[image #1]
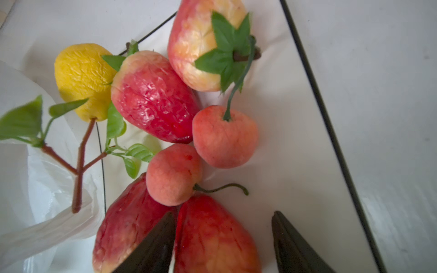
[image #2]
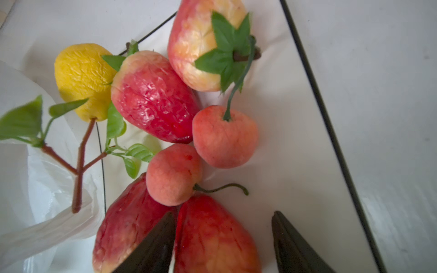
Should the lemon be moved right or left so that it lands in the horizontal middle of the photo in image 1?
right
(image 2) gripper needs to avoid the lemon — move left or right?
right
